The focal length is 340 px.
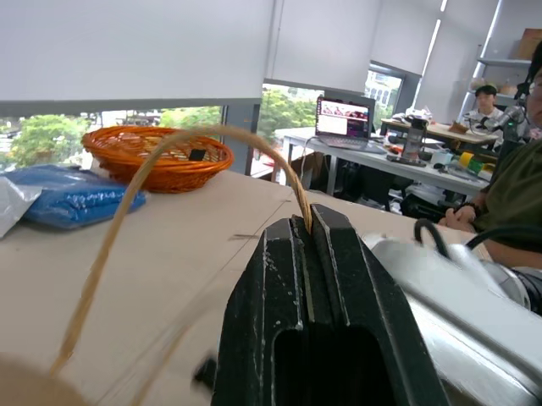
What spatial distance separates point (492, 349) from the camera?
82mm

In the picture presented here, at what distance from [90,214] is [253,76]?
106.8cm

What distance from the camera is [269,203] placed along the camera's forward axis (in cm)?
62.8

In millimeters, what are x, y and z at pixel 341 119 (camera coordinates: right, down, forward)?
(331, -406, 1577)

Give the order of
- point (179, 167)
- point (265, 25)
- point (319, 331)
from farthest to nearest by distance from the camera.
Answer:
point (265, 25) → point (179, 167) → point (319, 331)

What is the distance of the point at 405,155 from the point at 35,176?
130.1cm

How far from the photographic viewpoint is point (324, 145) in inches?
57.49

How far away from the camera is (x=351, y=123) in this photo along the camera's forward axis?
5.211ft

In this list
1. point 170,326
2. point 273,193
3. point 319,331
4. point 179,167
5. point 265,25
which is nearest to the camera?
point 319,331

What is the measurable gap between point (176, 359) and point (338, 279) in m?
0.264

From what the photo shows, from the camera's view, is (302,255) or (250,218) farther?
(250,218)

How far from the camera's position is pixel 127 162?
51.8 cm

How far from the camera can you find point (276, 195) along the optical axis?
2.191ft

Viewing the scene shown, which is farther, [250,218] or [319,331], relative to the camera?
[250,218]

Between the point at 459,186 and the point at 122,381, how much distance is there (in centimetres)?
122.9

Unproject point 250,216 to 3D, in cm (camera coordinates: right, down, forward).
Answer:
(-3.6, 1.8, 57.0)

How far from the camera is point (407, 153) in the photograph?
4.560ft

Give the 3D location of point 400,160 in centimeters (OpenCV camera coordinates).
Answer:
(51.5, -18.1, 133.7)

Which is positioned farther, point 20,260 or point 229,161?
point 229,161

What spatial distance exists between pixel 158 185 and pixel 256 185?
0.207m

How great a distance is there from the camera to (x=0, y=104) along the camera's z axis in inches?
25.05

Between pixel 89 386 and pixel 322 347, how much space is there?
10.25 inches

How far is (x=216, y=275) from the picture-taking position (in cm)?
39.8
